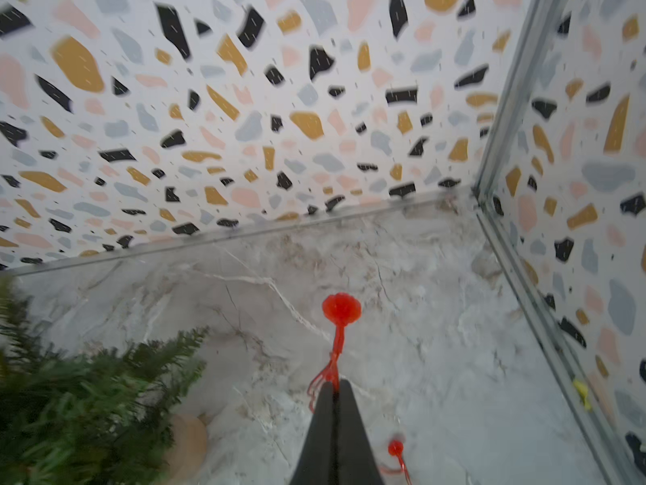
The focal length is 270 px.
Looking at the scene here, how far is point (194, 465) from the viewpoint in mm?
368

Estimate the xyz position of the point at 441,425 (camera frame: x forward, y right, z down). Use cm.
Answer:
(34.6, 15.5, 22.1)

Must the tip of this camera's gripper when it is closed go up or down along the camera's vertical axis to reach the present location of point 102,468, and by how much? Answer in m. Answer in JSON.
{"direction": "down", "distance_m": 0.092}

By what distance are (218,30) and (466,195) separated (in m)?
0.512

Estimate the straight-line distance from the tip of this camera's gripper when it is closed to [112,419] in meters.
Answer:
0.200

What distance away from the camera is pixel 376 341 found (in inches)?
16.58

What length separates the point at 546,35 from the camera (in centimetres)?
34.8

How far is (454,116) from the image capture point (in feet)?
1.507

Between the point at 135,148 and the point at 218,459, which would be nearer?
the point at 218,459

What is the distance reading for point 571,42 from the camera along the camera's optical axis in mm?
326

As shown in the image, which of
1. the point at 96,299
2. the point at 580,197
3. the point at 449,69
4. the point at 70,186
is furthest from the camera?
the point at 96,299

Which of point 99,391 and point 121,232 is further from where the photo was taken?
point 121,232

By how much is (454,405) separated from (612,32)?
44.4cm

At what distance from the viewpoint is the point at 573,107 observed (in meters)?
0.338

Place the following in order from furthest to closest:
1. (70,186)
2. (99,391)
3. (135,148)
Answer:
(70,186)
(135,148)
(99,391)

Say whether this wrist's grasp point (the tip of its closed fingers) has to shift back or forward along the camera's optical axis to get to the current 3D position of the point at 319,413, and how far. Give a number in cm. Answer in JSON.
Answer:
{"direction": "back", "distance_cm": 1.8}

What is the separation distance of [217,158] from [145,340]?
0.333 m

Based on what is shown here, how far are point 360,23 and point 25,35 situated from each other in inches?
16.96

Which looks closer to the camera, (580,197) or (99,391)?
(99,391)

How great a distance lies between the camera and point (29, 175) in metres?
0.518

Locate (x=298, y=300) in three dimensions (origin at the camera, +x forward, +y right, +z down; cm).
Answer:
(49.0, -4.3, 9.6)

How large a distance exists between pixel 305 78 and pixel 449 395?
47.2 cm

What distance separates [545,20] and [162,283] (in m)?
0.748

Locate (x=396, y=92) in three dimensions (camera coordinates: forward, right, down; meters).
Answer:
(0.428, 0.118, -0.225)

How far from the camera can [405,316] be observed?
43.3 centimetres

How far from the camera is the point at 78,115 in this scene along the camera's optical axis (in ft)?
1.448

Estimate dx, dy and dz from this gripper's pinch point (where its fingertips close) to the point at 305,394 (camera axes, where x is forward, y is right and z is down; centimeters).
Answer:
(30.6, -3.0, 15.8)
